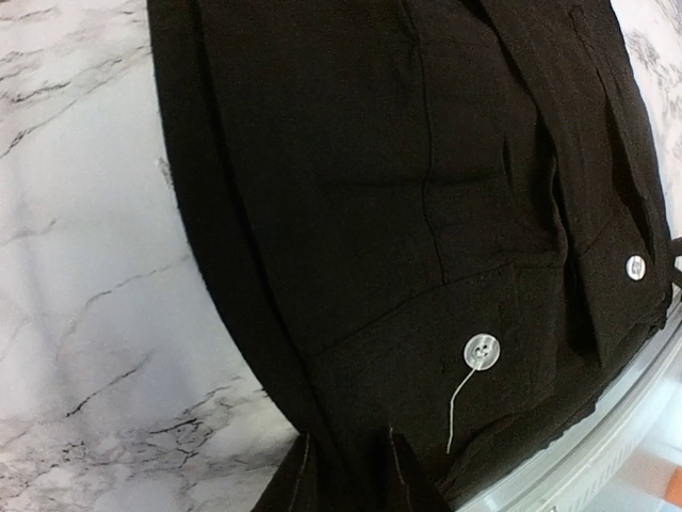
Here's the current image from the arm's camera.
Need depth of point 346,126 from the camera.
3.5in

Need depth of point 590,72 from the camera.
5.3in

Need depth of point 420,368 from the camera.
3.9in

